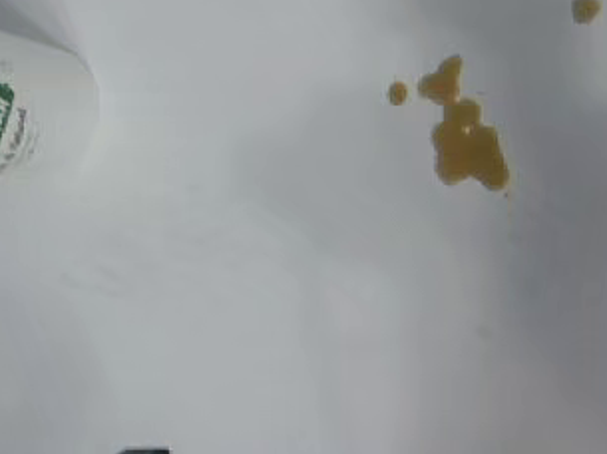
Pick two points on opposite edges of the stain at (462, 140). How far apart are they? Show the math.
Physical span ≈ 4.3 cm
Endpoints: (438, 67), (476, 180)
Span in the image = √((476 − 438)² + (180 − 67)²) = 119 px
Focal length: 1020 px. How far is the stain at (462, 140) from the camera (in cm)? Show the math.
Distance from the camera = focal length × physical span ÷ span in the image = 1020 × 4.3 ÷ 119 = 36.9 cm
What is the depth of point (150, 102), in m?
0.43
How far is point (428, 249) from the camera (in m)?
0.36
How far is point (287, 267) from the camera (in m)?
0.39
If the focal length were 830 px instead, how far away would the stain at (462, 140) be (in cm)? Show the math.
Distance from the camera = focal length × physical span ÷ span in the image = 830 × 4.3 ÷ 119 = 30.0 cm
